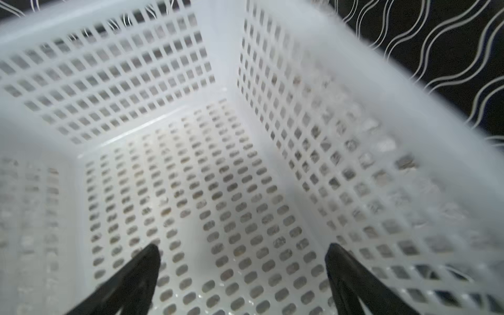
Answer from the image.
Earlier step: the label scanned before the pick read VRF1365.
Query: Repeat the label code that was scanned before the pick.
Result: The scanned label code was VRF1365.
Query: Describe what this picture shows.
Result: A close view into an empty white plastic basket with rows of small holes, resting on a black surface with wavy white lines, with two dark gripper fingers at the bottom edge.
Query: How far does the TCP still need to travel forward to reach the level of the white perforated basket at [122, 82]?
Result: about 15 cm
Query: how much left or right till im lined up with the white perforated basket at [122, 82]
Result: left: 14 cm
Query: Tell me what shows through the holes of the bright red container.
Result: The container is white, not red, and a dark surface shows through its holes.
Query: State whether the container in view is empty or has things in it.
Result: The part of the container in view is empty.
